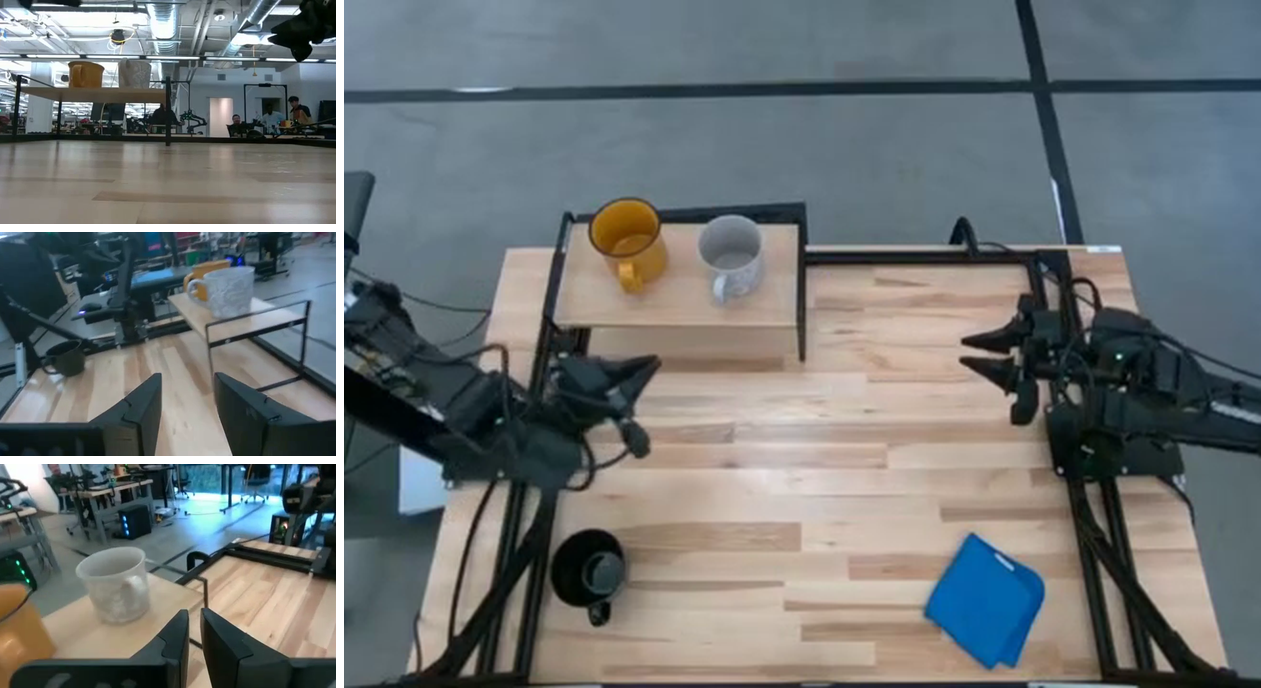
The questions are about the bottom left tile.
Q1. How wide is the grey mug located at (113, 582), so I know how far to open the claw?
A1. Approx. 9.4 cm

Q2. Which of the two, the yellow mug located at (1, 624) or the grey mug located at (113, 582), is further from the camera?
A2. The grey mug

